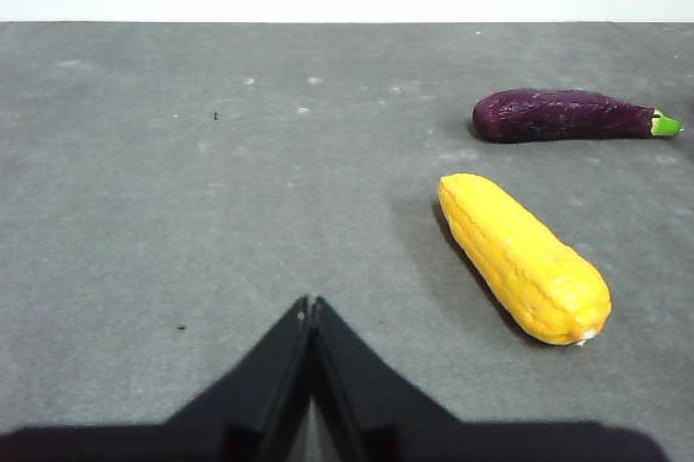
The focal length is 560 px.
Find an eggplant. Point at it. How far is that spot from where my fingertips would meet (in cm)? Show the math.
Where the fingertips would meet: at (309, 316), depth ≈ 13.3 cm
Eggplant: at (515, 116), depth ≈ 43.9 cm
Forward = object depth - fingertip depth = 43.9 - 13.3 = 30.6 cm
Right of the fingertips ≈ 16.1 cm
Down from the fingertips ≈ -9.5 cm
Distance = √(forward² + right² + down²) = √(30.6² + 16.1² + (-9.5)²) = 35.9 cm
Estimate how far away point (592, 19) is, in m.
0.746
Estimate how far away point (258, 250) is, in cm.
32.8
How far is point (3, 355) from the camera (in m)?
0.258
